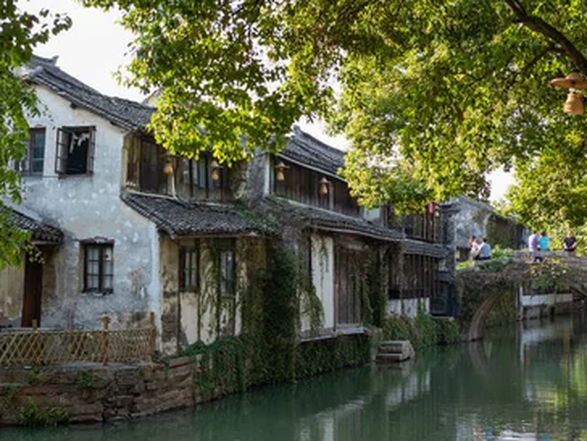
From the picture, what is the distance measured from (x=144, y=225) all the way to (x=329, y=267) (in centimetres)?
959

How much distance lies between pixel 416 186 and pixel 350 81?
6872 millimetres

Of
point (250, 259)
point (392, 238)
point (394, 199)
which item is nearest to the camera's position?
point (394, 199)

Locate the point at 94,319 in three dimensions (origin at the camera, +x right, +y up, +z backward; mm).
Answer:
(-4756, -2349, -20245)

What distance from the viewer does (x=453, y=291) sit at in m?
41.5

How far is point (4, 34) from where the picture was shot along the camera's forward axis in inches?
267

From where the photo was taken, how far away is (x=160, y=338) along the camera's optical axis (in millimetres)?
19800

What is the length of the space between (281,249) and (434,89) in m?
11.7

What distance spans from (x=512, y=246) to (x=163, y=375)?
4652cm

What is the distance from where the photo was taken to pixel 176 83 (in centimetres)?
1018

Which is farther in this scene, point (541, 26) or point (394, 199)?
point (394, 199)

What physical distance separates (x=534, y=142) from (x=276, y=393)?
10.6m

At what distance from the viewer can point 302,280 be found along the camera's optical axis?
24.6 m

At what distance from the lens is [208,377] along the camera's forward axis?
20.8m

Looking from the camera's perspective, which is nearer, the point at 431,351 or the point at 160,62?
the point at 160,62

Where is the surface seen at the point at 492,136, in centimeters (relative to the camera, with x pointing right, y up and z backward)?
(348, 147, -1507)

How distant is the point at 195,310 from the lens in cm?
2140

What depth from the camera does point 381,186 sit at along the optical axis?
782 inches

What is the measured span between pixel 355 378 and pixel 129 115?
1134 centimetres

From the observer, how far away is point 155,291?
19.8 metres

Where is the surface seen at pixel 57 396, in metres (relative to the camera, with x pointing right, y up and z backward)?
(-4.73, -3.52, -16.98)

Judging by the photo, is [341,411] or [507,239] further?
[507,239]

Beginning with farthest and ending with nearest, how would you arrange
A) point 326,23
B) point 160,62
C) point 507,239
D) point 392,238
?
point 507,239 > point 392,238 > point 326,23 > point 160,62
